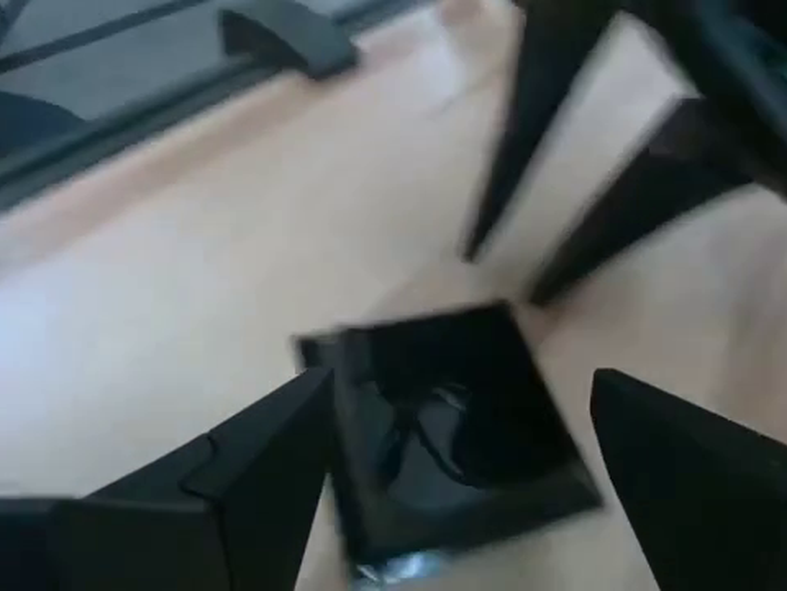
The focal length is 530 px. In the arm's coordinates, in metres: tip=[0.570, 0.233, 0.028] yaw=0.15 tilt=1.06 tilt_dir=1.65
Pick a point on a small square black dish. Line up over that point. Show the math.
Small square black dish: at (458, 468)
Spot straight below the gripper: (447, 433)
Offset right in the image: about 0.002 m
Offset up in the image: about -0.007 m
Image right, in the arm's axes = (cos(yaw), sin(yaw)) = (cos(0.15), sin(0.15)) = (0.989, 0.149)
Image up, in the arm's axes = (-sin(yaw), cos(yaw)) = (-0.149, 0.989)
Move = offset right * image right + offset up * image up = 0.002 * (0.989, 0.149) + (-0.007) * (-0.149, 0.989) = (0.003, -0.007) m
New position = tip + move = (0.570, 0.233) + (0.003, -0.007) = (0.573, 0.226) m
Length of the move = sqrt(0.003^2 + (-0.007)^2) = 0.008 m
Lined up to begin with (within 0.02 m)? 0.008 < 0.02, so yes
